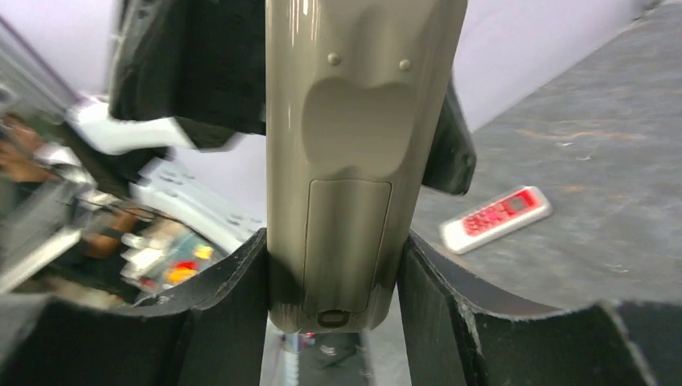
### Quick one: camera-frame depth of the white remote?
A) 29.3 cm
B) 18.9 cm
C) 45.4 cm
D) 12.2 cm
C

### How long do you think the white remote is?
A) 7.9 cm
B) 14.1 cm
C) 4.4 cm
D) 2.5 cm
B

